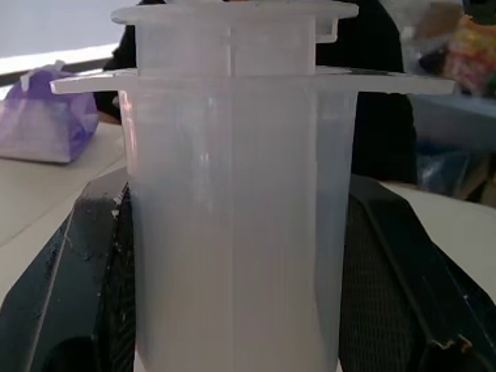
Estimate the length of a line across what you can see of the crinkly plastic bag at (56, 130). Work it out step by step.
True span ≈ 9.7 cm
Opposite edges: (5, 99), (84, 148)
Span in pixels = √((84 − 5)² + (148 − 99)²) = 93 px
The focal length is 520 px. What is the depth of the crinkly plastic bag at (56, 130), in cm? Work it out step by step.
Distance = focal length × true span / span in pixels = 520 × 9.7 / 93 = 54.2 cm
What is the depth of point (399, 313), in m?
0.063
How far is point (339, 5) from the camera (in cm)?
7.4
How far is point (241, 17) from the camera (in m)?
0.072
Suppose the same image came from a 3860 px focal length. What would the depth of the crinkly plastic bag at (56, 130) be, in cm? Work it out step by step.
Distance = focal length × true span / span in pixels = 3860 × 9.7 / 93 = 402.6 cm
